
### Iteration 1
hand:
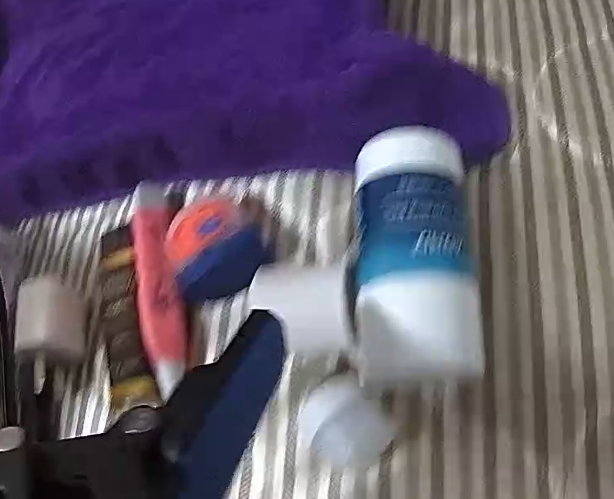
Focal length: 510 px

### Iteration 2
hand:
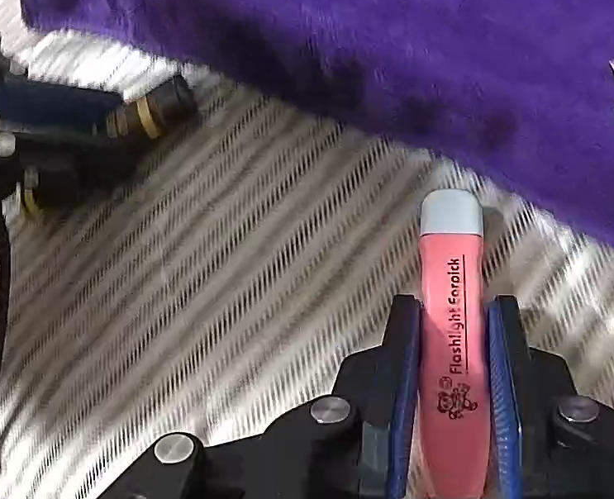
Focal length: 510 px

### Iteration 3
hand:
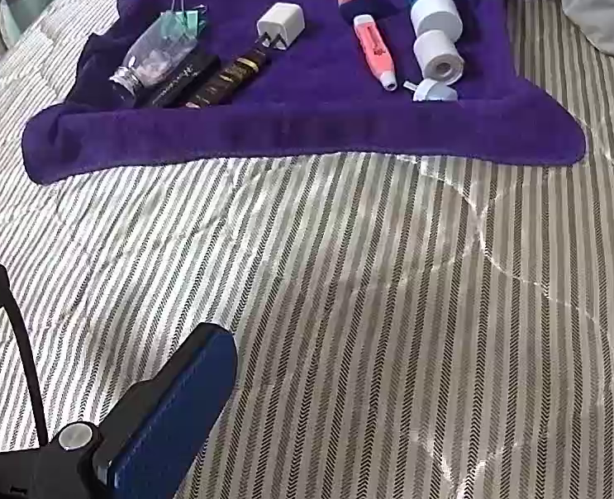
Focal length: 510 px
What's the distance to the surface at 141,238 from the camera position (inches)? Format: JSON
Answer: {"value_in": 12.5}
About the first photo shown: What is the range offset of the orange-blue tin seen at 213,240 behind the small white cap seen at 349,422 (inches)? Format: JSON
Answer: {"value_in": 1.7}
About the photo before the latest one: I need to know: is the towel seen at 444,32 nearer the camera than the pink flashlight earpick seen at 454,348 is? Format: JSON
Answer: {"value": false}
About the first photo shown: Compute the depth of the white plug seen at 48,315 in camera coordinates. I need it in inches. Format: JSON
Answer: {"value_in": 7.4}
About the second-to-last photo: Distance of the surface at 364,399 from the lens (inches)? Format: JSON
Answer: {"value_in": 3.5}
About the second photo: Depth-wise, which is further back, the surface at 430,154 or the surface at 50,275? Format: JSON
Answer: {"value": "surface at 50,275"}
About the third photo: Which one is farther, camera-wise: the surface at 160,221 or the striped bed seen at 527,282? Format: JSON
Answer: {"value": "surface at 160,221"}
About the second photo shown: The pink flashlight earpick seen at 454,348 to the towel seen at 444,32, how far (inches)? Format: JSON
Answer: {"value_in": 4.3}
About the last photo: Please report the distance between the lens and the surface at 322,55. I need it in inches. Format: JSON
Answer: {"value_in": 14.7}
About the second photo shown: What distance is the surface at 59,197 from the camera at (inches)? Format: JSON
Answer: {"value_in": 6.8}
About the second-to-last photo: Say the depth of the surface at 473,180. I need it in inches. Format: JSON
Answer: {"value_in": 5.4}
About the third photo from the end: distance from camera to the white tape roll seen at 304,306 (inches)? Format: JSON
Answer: {"value_in": 5.9}
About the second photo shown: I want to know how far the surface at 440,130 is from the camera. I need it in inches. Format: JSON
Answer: {"value_in": 5.0}
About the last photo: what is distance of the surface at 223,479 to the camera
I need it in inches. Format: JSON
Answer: {"value_in": 9.0}
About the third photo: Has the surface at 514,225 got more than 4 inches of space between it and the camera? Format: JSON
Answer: {"value": true}
